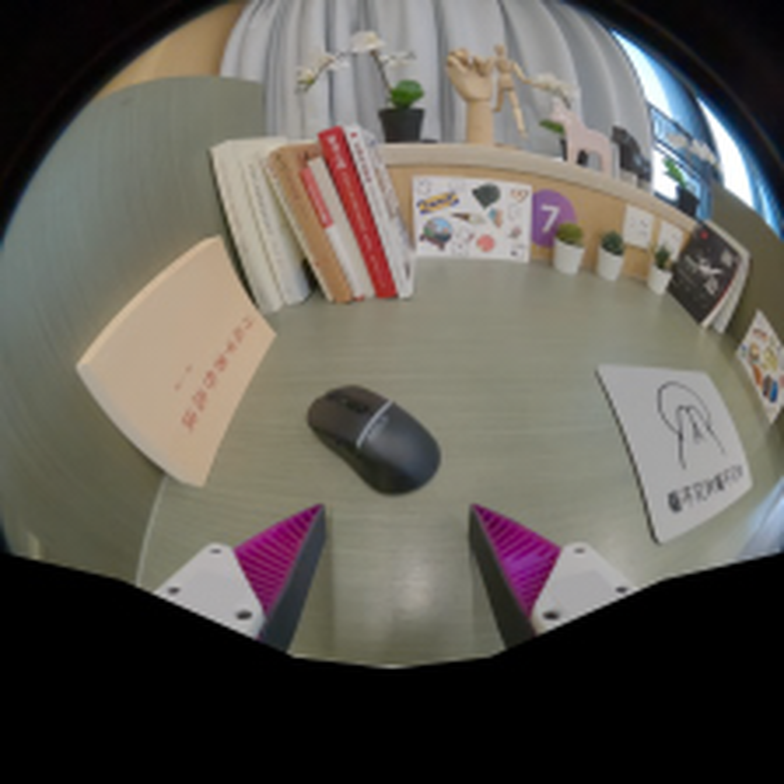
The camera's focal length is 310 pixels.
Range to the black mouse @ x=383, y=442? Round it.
The depth is 20 cm.

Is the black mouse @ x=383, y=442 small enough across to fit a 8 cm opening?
yes

